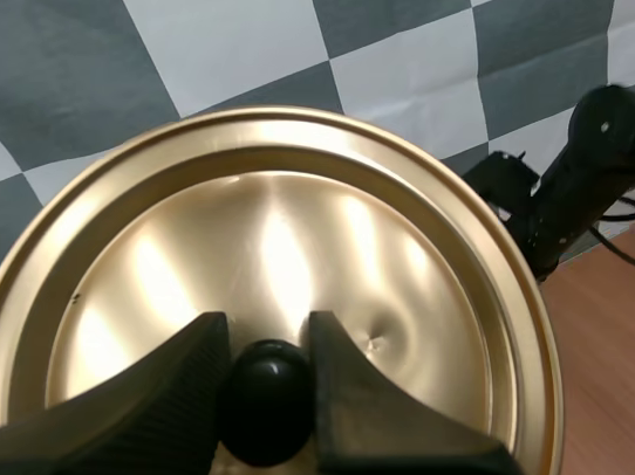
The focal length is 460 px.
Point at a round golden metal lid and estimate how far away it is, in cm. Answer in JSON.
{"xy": [267, 215], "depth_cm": 15.0}
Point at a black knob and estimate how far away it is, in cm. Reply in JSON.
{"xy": [265, 403], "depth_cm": 10.8}
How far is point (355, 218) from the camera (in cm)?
15.1
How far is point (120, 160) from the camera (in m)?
0.143
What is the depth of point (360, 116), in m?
0.495
